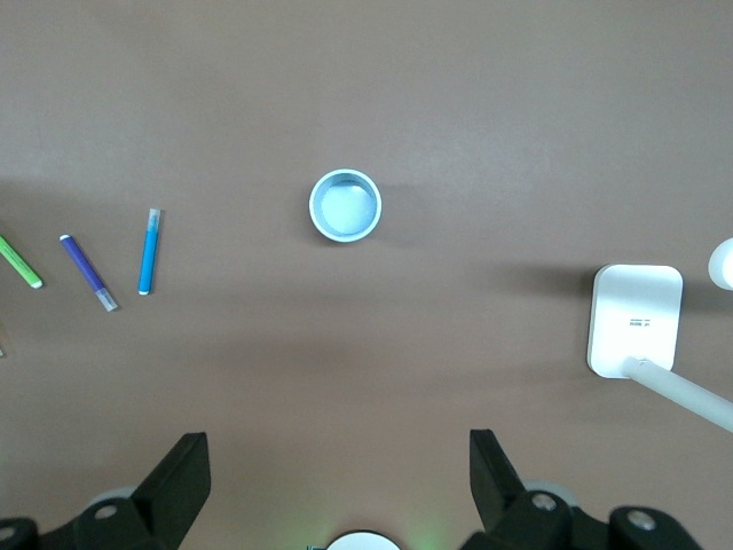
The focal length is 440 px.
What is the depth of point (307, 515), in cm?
71.7
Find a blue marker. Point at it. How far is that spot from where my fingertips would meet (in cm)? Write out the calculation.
Where the fingertips would meet: at (339, 438), depth ≈ 16.4 cm
Blue marker: at (67, 240), depth ≈ 66.2 cm
Ahead = object depth − fingertip depth = 66.2 − 16.4 = 49.8 cm
Right of the fingertips ≈ -44.4 cm
Down from the fingertips ≈ -11.5 cm
Straight-line distance = √(ahead² + right² + down²) = √(49.8² + (-44.4)² + (-11.5)²) = 67.7 cm
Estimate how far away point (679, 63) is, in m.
0.602
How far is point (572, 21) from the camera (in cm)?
60.0
